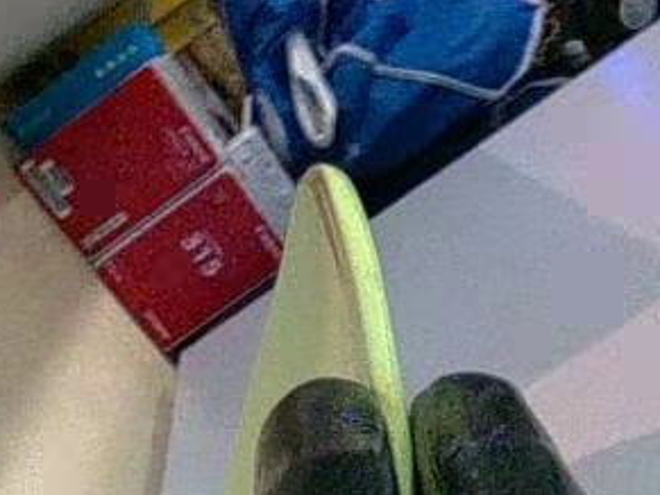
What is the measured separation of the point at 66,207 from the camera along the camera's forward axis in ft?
2.66

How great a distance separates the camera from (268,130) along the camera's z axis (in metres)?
0.85

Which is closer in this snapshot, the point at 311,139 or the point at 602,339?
the point at 602,339

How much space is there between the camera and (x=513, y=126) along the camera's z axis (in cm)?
74.1

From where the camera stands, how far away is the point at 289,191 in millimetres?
832

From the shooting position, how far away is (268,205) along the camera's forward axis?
0.82 metres

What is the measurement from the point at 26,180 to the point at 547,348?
560 millimetres

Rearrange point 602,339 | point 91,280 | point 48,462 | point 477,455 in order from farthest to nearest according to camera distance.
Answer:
point 91,280 → point 48,462 → point 602,339 → point 477,455

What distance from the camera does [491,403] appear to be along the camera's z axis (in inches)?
3.39

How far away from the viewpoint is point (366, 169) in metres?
0.87

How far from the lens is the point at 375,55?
0.86m

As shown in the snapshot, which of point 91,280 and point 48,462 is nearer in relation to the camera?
point 48,462

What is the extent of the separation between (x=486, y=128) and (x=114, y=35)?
351 mm

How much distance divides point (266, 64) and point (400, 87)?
0.413 ft

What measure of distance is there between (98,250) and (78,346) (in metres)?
0.15

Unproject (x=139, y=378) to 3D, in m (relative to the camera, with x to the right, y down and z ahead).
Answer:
(-0.159, 0.110, 0.755)

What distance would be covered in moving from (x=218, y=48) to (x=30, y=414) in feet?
1.72

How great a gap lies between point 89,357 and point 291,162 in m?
0.27

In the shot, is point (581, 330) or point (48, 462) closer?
point (581, 330)

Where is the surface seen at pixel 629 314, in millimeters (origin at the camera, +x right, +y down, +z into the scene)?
(123, 28, 373)

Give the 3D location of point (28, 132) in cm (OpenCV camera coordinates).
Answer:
(-26.8, -9.9, 82.7)

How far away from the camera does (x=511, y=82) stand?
87.2 centimetres

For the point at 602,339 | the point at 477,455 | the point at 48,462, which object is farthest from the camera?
the point at 48,462
